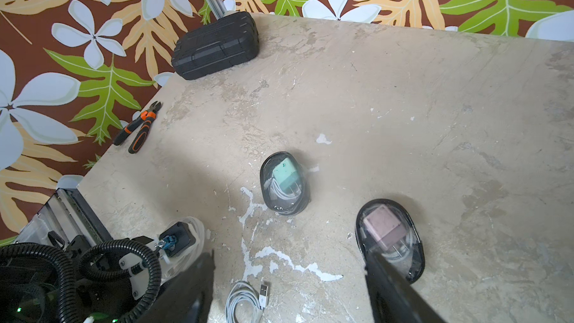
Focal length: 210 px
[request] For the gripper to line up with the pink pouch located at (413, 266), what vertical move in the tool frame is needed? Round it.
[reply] Looks like 6 inches down.
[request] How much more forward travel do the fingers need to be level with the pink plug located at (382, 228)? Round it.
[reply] Close to 6 inches.
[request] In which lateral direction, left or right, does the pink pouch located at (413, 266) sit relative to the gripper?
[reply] Right!
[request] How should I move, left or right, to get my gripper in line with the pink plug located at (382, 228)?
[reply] The answer is right.
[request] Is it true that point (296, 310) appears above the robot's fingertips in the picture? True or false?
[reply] False.
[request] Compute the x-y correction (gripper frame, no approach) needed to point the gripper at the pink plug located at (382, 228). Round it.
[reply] Move 5 inches right and 5 inches down.
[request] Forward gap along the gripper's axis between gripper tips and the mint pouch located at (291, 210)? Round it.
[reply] Something like 8 inches.
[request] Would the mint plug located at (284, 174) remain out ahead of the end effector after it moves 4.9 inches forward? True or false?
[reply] true
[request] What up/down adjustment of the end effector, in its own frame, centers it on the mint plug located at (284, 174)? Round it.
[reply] Move 5 inches down.
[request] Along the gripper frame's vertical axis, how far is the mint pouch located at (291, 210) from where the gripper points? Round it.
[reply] Move 6 inches down.
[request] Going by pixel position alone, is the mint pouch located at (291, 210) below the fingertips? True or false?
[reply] False.
